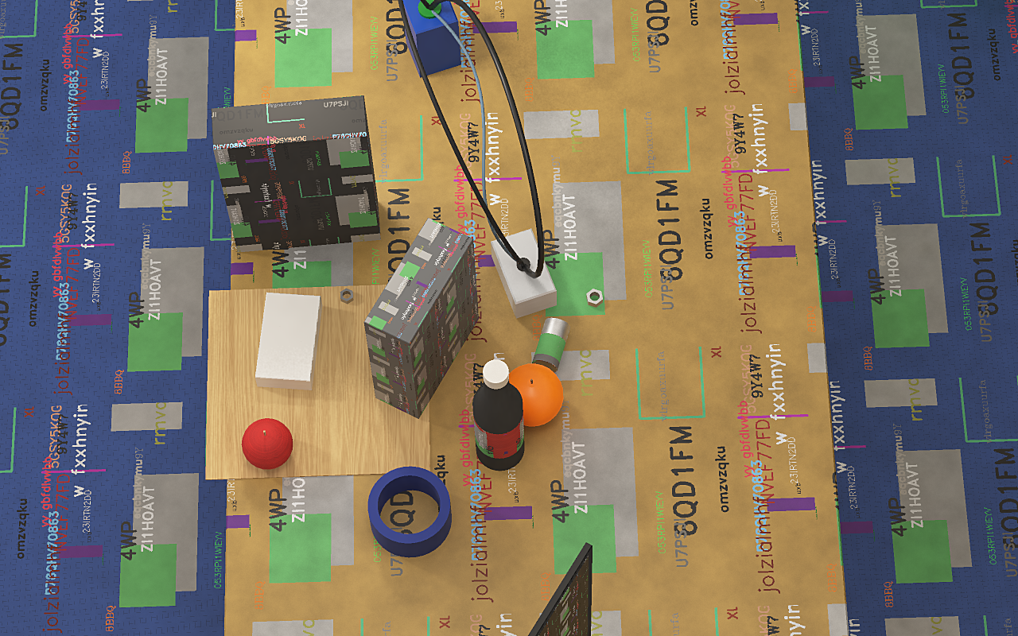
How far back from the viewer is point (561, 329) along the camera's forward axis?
11.652ft

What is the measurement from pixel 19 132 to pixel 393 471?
151.6cm

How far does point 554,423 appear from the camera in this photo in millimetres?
3530

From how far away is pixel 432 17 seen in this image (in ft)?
11.971

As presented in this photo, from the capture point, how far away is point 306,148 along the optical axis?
3411 millimetres

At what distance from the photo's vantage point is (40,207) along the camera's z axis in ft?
15.292

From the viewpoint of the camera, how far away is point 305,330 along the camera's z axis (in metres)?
3.557

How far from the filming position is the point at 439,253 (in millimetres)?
3383

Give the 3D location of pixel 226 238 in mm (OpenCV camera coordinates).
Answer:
(-459, -129, 4629)

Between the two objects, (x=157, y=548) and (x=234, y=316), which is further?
(x=157, y=548)

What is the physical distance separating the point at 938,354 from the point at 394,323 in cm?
142.7

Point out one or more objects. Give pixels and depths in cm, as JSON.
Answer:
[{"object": "battery", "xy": [551, 343], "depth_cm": 354.1}]

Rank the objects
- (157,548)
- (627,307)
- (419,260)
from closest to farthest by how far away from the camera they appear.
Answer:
(419,260)
(627,307)
(157,548)

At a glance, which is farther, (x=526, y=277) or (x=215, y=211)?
(x=215, y=211)

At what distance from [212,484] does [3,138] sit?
0.725m

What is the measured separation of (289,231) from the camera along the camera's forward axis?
3601 mm

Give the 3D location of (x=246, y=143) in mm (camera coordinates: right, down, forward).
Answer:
(-312, -208, 3396)

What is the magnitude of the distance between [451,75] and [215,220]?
99.6cm
